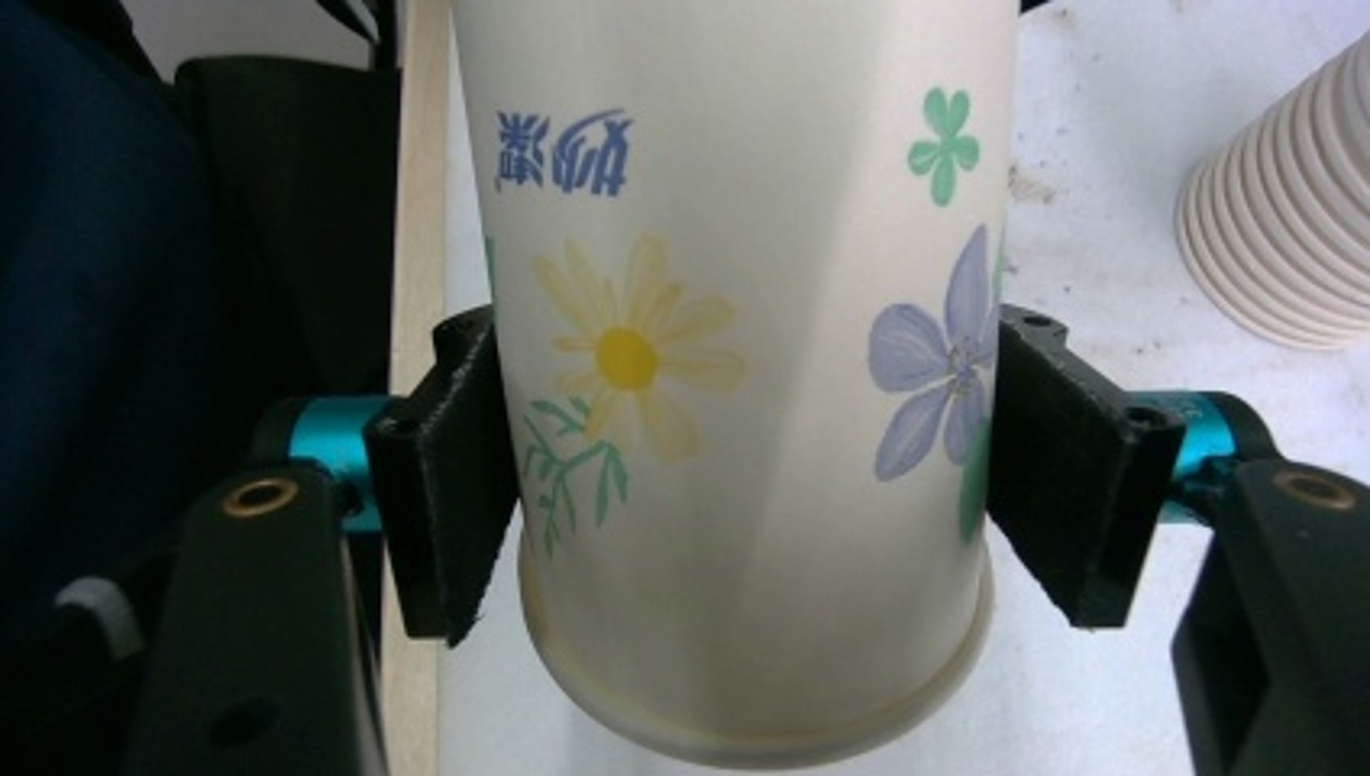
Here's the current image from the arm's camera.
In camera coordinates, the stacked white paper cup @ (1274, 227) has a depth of 19.1 cm.
